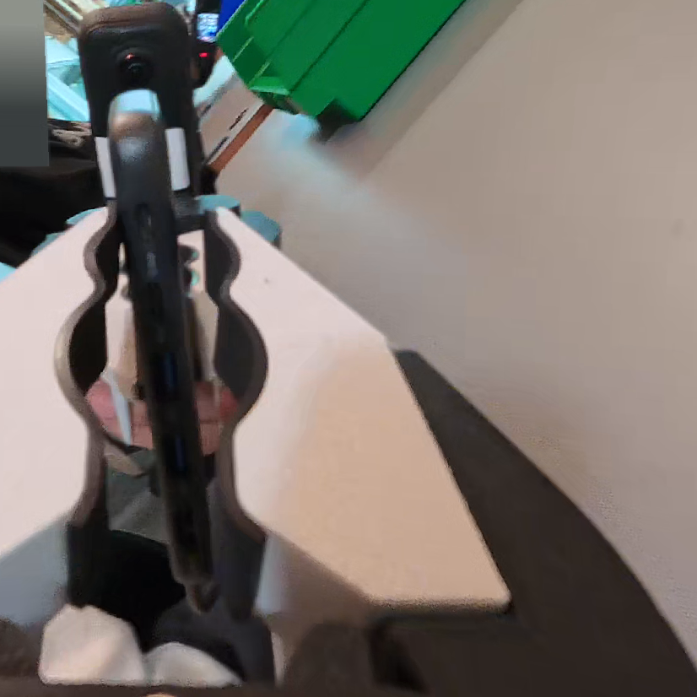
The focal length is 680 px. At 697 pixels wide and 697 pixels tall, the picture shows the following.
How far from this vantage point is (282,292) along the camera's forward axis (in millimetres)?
105

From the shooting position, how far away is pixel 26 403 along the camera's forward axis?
7.8cm

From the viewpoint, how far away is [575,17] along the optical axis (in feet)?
1.048

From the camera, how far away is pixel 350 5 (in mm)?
418

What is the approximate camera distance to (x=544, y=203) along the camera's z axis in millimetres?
251

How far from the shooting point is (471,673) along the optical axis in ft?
0.218

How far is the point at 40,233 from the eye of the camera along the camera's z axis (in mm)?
1063
